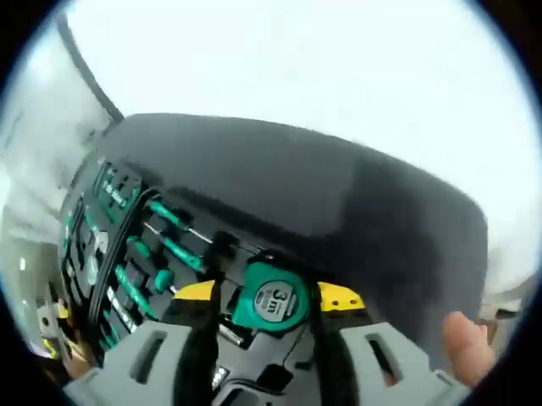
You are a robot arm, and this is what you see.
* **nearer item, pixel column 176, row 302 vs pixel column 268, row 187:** Pixel column 176, row 302.
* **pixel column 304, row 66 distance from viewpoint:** 0.18m.
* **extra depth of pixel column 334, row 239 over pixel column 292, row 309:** 0.05m.
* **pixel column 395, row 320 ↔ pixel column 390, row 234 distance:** 0.08m.
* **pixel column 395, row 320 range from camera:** 0.09m.
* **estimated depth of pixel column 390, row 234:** 0.13m.
